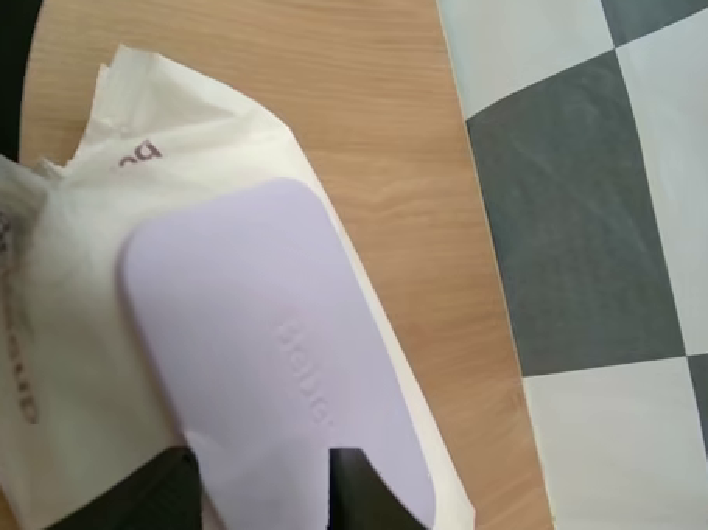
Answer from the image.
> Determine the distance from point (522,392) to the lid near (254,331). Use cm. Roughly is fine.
23
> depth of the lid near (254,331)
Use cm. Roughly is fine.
14
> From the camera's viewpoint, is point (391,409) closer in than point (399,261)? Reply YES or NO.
YES.
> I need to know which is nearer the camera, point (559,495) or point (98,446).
point (98,446)
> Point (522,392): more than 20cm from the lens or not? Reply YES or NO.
YES.
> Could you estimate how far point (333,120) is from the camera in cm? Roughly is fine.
29
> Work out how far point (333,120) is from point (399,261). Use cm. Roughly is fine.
7
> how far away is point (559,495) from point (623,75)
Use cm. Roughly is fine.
22
